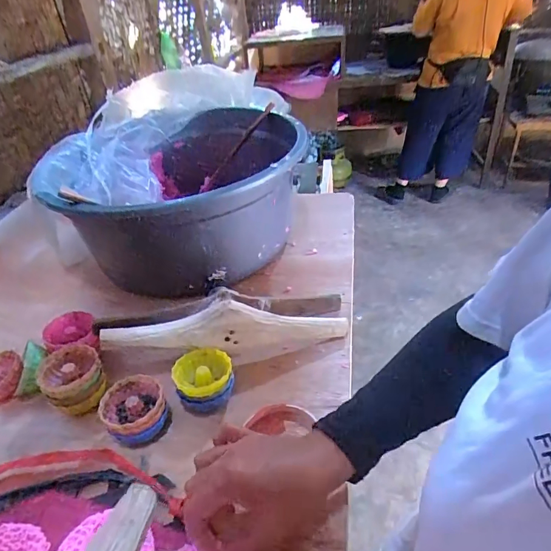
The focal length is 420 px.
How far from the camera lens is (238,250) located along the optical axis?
617mm

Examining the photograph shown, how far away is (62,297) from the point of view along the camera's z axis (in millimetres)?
653

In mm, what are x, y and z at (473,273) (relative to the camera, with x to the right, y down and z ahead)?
(946, -10, 2016)

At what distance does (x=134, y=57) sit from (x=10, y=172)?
0.923 meters

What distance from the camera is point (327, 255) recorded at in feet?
2.255

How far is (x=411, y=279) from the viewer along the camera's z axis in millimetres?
2006

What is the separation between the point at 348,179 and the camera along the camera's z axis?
2755 millimetres

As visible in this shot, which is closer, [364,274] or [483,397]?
[483,397]

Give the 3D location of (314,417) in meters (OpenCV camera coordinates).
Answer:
(0.041, 0.147, 0.438)

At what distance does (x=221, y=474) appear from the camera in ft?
1.036

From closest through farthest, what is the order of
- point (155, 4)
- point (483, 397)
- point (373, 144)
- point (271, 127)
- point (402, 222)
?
point (483, 397), point (271, 127), point (155, 4), point (402, 222), point (373, 144)

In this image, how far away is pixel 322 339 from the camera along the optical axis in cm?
51.8

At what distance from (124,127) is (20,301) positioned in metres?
0.352

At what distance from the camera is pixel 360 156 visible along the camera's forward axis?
2.682 meters

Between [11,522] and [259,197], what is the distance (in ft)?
1.393

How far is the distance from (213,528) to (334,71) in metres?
2.475

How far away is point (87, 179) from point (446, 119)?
2140 millimetres

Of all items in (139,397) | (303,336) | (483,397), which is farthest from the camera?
(303,336)

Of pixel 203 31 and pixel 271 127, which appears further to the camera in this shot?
pixel 203 31

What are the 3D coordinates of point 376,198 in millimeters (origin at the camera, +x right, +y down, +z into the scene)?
(642, -488, 2675)

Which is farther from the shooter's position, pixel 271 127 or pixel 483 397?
pixel 271 127

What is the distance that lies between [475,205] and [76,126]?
2.135 meters

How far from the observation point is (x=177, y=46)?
89.41 inches
